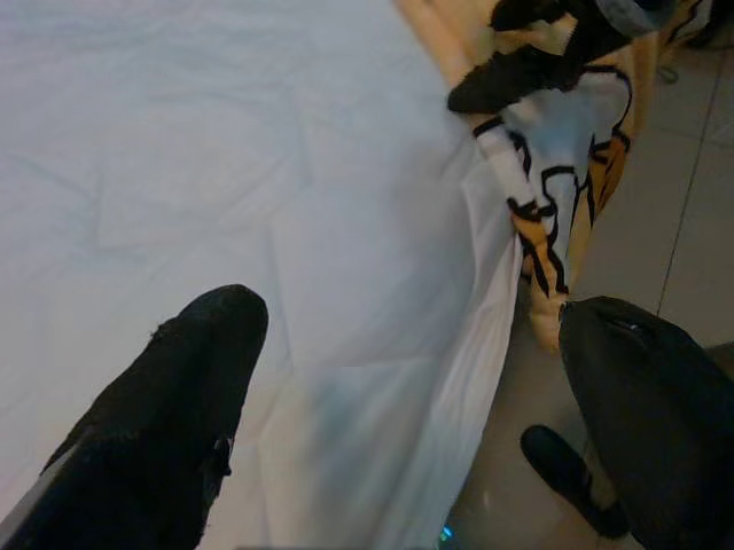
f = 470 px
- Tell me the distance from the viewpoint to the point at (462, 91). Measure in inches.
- 11.5 in.
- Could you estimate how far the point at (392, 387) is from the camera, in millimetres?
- 241 mm.
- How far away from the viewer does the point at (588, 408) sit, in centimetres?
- 8.7 cm.
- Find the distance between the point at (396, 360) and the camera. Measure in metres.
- 0.245 m.
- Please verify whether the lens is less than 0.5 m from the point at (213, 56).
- Yes.
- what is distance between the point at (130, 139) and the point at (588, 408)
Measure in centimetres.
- 30.5 cm.
